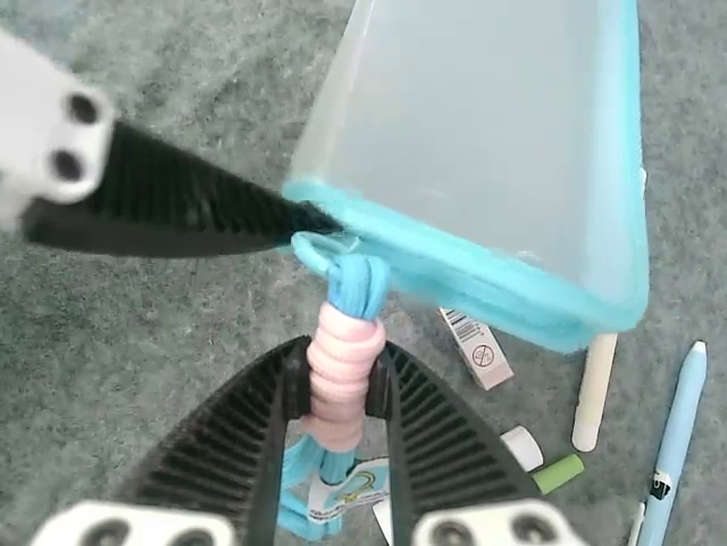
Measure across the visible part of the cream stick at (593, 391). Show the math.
Real size ≈ 1.4 cm
Endpoints: (579, 389), (607, 394)
Size in pixels = √((607 - 579)² + (394 - 389)²) = 28 px
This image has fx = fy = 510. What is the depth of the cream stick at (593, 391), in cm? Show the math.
Distance from the camera = focal length · real size / size in pixels = 510 · 1.4 / 28 = 25.5 cm
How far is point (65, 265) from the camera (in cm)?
22.7
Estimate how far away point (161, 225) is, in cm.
11.2
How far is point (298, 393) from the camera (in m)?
0.119
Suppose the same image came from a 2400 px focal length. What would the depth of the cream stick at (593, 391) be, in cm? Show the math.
Distance from the camera = focal length · real size / size in pixels = 2400 · 1.4 / 28 = 120.0 cm
